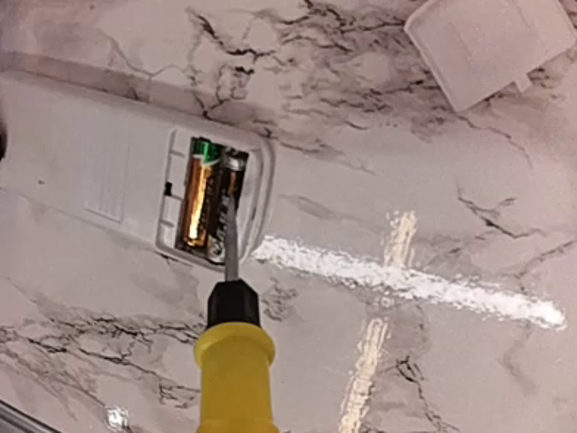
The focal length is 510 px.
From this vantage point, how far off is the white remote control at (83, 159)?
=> 0.185 metres
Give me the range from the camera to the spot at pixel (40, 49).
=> 0.195 metres
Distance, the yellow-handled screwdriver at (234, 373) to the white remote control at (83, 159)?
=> 0.123 metres
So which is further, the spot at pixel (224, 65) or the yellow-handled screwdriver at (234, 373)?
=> the spot at pixel (224, 65)
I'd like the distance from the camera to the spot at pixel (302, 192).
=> 0.184 metres
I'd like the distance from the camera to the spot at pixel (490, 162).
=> 0.161 metres
